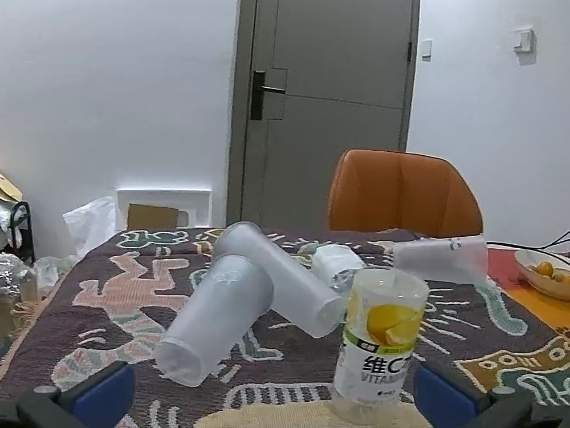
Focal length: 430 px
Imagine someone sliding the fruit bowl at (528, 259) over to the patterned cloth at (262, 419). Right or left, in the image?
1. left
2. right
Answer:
1. left
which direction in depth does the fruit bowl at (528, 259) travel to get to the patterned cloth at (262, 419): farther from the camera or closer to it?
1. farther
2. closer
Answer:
2. closer
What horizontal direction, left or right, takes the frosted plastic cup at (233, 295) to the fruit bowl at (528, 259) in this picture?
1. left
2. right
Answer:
2. right
